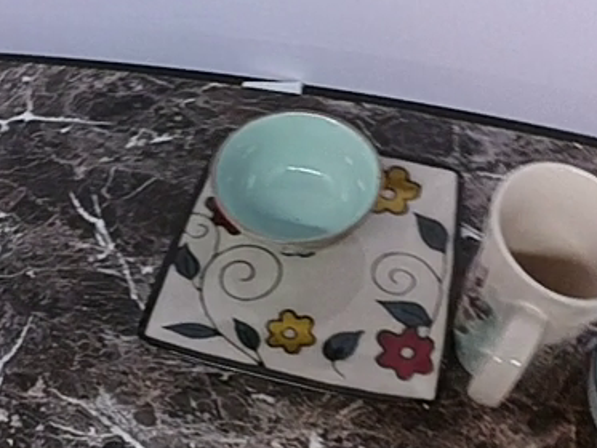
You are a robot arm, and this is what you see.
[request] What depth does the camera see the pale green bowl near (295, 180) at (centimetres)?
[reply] Close to 41.5 centimetres.
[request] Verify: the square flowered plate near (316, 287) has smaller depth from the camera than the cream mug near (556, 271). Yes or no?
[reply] No
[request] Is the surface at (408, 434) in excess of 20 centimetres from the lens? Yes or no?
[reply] Yes
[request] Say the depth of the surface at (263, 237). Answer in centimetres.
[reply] 35.0 centimetres from the camera.
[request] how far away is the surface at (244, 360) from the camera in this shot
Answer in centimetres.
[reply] Looks like 35.4 centimetres.
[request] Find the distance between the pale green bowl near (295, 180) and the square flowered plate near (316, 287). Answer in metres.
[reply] Best guess: 0.082 metres.
